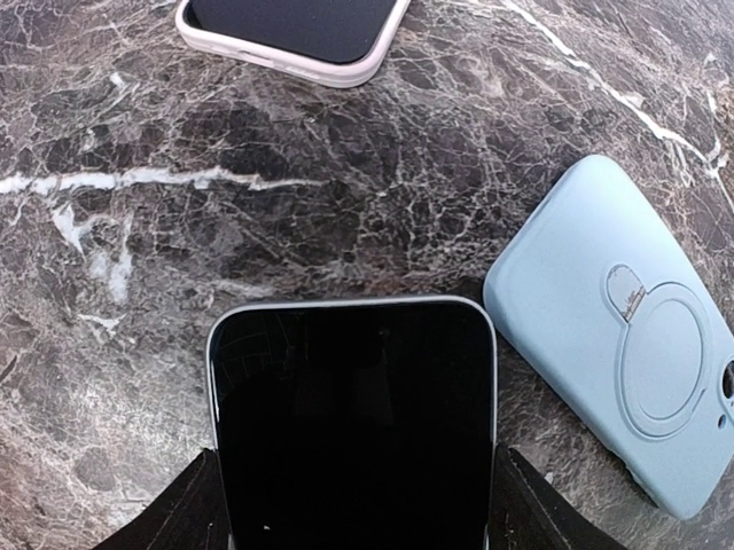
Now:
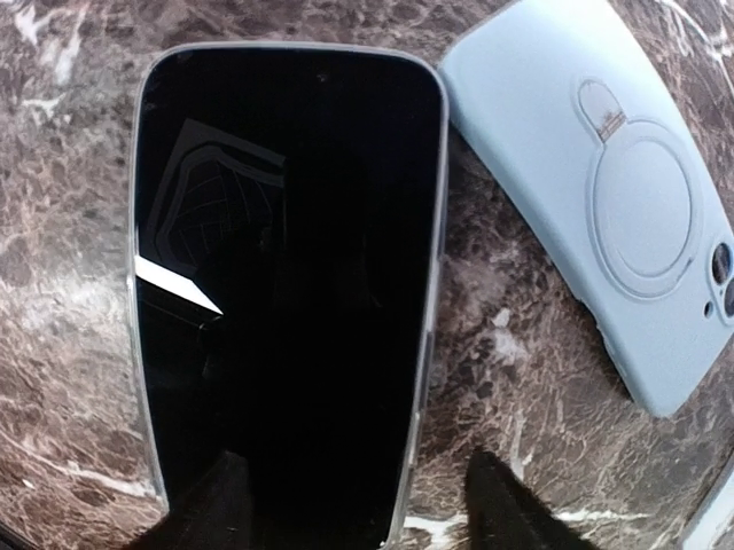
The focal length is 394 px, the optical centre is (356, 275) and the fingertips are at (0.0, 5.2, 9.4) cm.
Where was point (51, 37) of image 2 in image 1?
[97, 247]
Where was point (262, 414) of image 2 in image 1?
out of view
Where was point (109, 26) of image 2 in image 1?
[161, 245]
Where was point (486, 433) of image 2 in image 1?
out of view
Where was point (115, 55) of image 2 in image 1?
[173, 279]
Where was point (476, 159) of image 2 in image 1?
[521, 358]
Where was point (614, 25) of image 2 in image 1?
[631, 196]
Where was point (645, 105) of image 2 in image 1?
[661, 269]
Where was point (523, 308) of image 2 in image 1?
[564, 468]
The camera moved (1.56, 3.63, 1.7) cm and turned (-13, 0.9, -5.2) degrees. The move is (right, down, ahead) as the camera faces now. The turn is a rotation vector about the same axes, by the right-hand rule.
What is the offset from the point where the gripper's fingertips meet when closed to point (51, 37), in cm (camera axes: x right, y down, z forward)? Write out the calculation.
Match in image 1: (97, 247)
Lens distortion: too large to triangulate
Estimated depth ≈ 8.3 cm
Right of the camera ≈ -9.8 cm
Down from the camera ≈ -7.6 cm
Offset = (right, down, depth) - fingertips = (-9.8, -7.6, 8.3) - (0.0, 5.2, 9.4) = (-9.8, -12.8, -1.1) cm
Between the fingers? no
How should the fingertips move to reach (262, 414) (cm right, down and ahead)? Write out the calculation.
Match in image 1: out of view, so can't triangulate
Estimated depth ≈ 10.0 cm
Right of the camera ≈ -2.5 cm
Down from the camera ≈ 3.8 cm
Offset = (right, down, depth) - fingertips = (-2.5, 3.8, 10.0) - (0.0, 5.2, 9.4) = (-2.5, -1.4, 0.6) cm
Between the fingers? maybe
